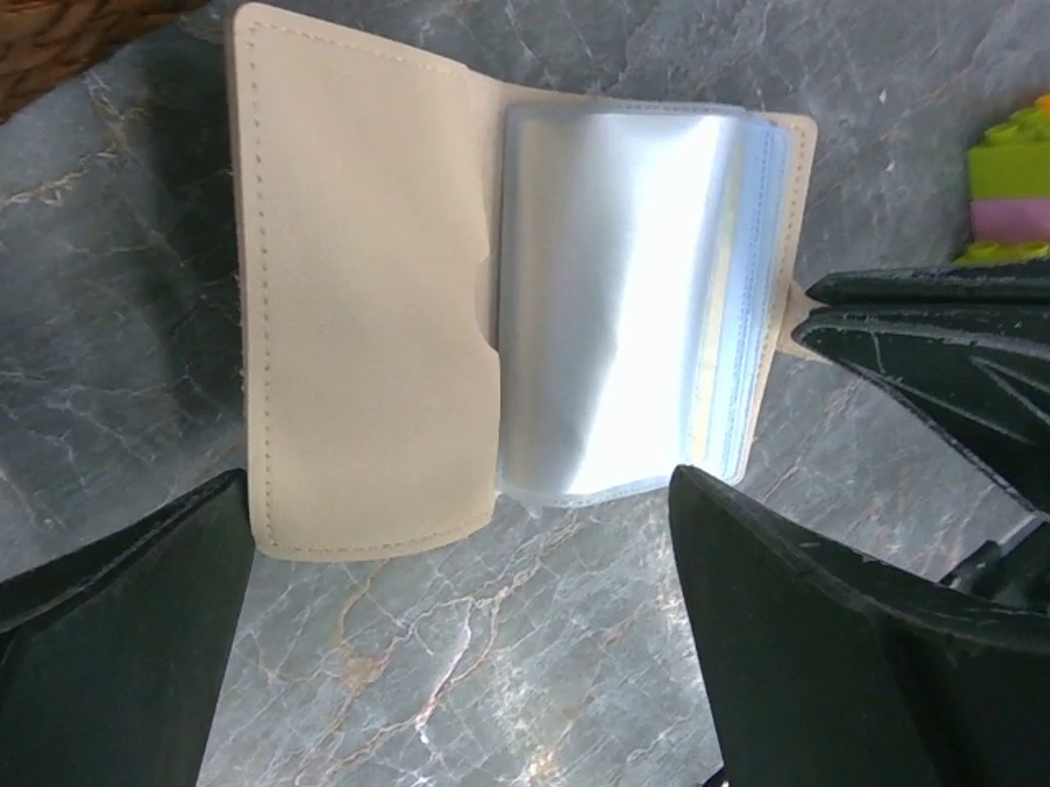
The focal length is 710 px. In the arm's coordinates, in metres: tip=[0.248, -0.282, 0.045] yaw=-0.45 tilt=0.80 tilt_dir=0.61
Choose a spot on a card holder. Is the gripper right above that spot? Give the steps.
Card holder: at (365, 115)
Going straight down, the gripper lands at: (445, 473)
Offset right in the image ≈ -0.016 m
Offset up in the image ≈ 0.073 m
Image right, in the arm's axes = (cos(yaw), sin(yaw)) = (cos(-0.45), sin(-0.45)) = (0.900, -0.435)
Image up, in the arm's axes = (-sin(yaw), cos(yaw)) = (0.435, 0.900)
Move = offset right × image right + offset up × image up = -0.016 × (0.900, -0.435) + 0.073 × (0.435, 0.900) = (0.017, 0.073) m
New position = tip + move = (0.248, -0.282) + (0.017, 0.073) = (0.265, -0.209) m
Length of the move = √(0.017² + 0.073²) = 0.075 m
Lined up (within 0.02 m)? 0.075 ≥ 0.02, so no
